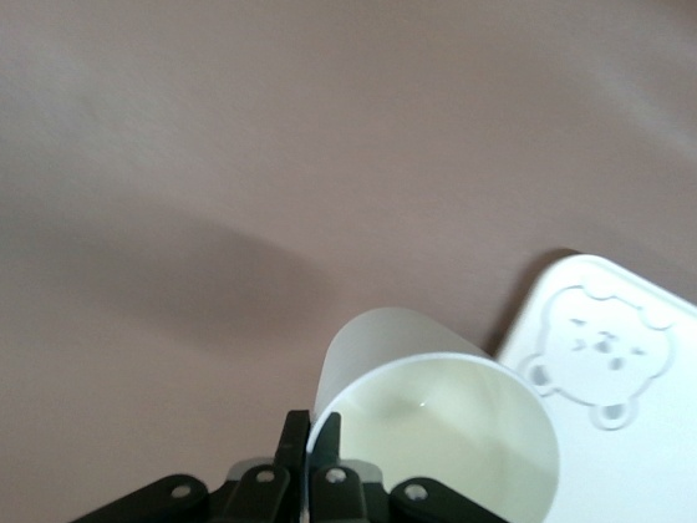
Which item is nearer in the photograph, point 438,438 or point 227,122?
point 438,438

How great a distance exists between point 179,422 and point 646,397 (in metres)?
0.32

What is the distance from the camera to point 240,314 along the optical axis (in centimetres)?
31.1

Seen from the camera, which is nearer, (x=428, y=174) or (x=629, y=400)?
(x=428, y=174)

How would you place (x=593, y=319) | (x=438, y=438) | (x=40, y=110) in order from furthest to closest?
1. (x=593, y=319)
2. (x=40, y=110)
3. (x=438, y=438)

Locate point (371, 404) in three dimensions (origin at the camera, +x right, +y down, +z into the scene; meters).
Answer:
(0.010, 0.065, 0.220)

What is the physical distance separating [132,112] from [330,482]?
0.857 feet

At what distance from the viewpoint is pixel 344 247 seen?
312mm

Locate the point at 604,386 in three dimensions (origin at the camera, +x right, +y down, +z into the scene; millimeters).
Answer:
(178, 87, 333)

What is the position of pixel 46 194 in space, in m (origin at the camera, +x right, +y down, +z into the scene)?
(-0.186, -0.041, 0.293)

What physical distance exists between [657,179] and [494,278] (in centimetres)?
12.8

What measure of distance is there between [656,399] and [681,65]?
22.6 centimetres

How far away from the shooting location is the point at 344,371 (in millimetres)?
147

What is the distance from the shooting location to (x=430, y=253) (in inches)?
12.49

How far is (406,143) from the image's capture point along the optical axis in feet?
1.01

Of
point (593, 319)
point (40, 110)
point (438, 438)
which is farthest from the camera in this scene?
point (593, 319)

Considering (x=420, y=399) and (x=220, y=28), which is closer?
(x=420, y=399)

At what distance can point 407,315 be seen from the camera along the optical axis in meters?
0.25

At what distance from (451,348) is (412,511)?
0.05m

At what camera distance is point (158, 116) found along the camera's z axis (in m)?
0.29

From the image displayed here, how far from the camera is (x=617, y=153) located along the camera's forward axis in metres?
0.32

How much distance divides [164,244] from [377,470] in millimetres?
225

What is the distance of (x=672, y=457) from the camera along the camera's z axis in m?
0.34
